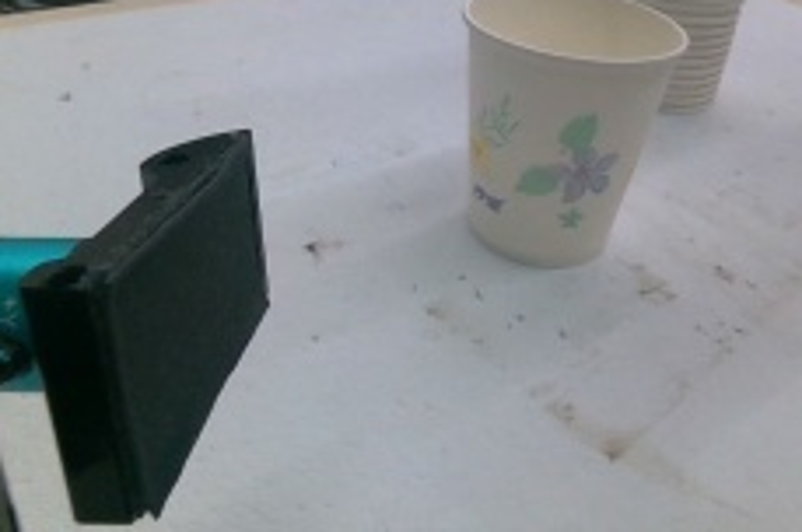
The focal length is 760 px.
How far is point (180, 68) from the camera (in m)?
0.37
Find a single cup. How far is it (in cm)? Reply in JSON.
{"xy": [569, 124], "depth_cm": 23.1}
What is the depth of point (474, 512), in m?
0.18
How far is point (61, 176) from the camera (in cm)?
27.9
